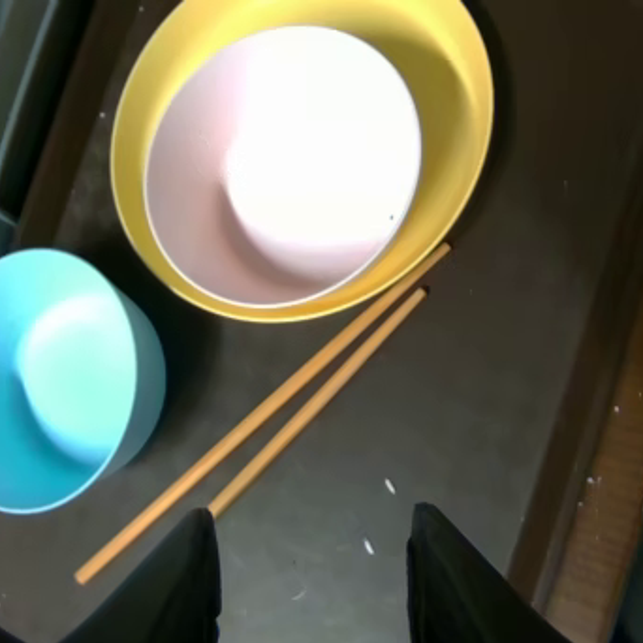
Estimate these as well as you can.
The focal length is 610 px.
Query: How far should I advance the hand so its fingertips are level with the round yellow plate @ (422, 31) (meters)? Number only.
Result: 0.240
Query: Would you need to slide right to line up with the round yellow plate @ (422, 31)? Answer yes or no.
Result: yes
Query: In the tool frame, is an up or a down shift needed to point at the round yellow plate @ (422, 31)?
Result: up
